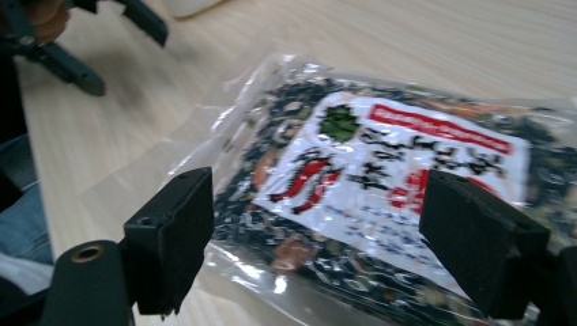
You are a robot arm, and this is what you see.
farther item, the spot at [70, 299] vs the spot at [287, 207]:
The spot at [287, 207]
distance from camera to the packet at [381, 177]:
158 millimeters
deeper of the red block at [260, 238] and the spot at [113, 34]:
Not visible
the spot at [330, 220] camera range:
150 millimeters
